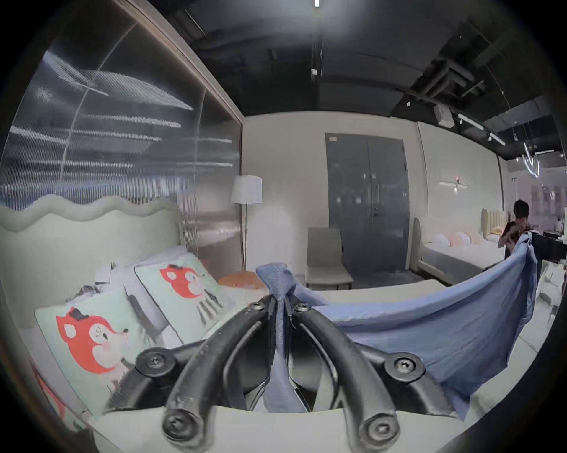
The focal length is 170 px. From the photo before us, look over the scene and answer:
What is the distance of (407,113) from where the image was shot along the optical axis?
7.124 ft

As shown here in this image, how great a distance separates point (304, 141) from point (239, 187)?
4.554ft

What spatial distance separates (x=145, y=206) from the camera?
2.704 feet

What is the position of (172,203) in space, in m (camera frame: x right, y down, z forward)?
(-0.888, -0.184, 1.136)

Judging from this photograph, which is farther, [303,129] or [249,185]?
[303,129]

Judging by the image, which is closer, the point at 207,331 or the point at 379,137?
the point at 207,331

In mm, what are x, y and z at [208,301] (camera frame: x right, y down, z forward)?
(-367, 365, 707)

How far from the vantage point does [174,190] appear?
1171mm

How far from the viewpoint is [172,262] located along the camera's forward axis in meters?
0.70

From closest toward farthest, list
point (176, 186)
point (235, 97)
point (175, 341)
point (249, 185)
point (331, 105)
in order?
1. point (175, 341)
2. point (176, 186)
3. point (249, 185)
4. point (331, 105)
5. point (235, 97)

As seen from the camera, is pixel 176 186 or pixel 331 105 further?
pixel 331 105

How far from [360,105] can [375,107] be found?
10.27 inches

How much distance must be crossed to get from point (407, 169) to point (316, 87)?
2.01 meters

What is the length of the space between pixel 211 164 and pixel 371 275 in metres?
2.77

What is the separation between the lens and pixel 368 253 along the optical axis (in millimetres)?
2504

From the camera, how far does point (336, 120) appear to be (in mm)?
2371

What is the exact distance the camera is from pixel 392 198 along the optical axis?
2381 mm

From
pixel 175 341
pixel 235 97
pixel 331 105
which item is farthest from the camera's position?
pixel 235 97

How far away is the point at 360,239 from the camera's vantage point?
8.189ft

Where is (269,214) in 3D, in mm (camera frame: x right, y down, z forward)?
(-229, -185, 2583)

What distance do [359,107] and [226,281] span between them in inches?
124.65

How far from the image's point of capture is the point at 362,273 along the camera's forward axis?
253.3cm

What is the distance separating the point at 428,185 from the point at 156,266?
3.70 meters
